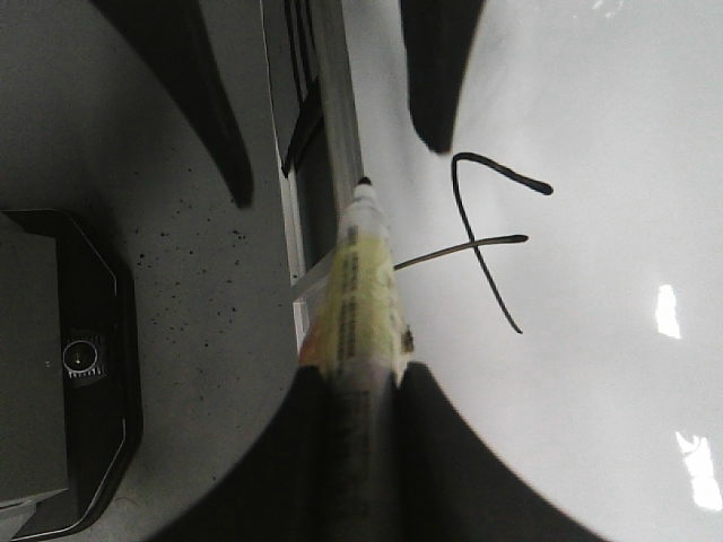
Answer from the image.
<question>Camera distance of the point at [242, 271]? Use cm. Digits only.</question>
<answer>111.0</answer>
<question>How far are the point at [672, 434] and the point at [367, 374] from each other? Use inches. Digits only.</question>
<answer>6.6</answer>
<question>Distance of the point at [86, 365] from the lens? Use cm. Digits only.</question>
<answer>83.6</answer>
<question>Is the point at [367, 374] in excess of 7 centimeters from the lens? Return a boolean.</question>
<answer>True</answer>
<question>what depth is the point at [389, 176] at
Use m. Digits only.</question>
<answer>0.300</answer>
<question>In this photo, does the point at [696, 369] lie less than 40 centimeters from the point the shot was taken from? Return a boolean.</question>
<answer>True</answer>
